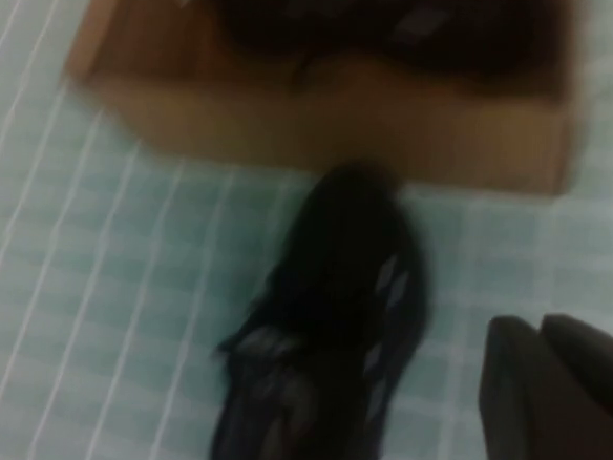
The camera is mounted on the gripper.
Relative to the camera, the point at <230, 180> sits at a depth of 53.3 cm.
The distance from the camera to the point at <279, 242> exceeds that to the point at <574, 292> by 7.5 cm.
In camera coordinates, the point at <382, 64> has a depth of 49.1 cm.
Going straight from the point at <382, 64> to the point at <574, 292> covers 21.6 cm.
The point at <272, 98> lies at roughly 39.0 cm from the camera.
